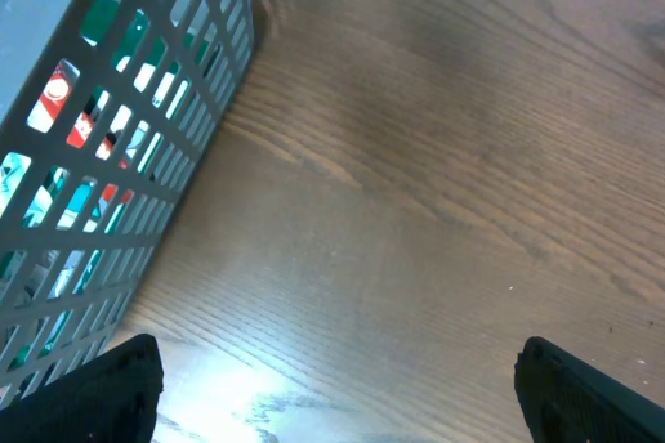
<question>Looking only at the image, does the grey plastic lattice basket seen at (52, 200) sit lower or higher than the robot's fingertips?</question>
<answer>Higher</answer>
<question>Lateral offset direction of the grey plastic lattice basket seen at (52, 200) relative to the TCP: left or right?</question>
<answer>Left</answer>
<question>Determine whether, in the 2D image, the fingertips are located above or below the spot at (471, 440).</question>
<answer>Above</answer>
